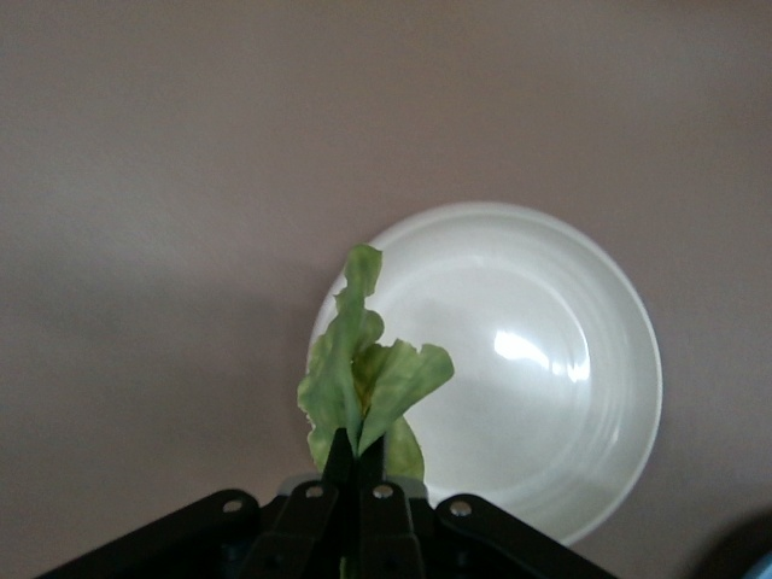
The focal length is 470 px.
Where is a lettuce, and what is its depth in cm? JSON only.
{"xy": [360, 385], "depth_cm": 15.6}
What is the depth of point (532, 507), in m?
0.265
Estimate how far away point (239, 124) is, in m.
0.294
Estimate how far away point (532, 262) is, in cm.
28.1
